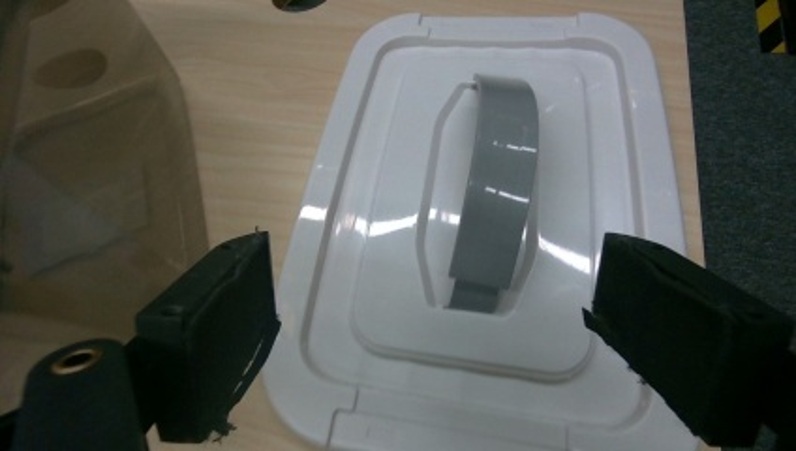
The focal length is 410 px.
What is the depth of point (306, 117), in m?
0.243
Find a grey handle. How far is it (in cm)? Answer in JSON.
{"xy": [498, 211], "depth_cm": 15.6}
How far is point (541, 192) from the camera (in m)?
0.197
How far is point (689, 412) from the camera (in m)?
0.068
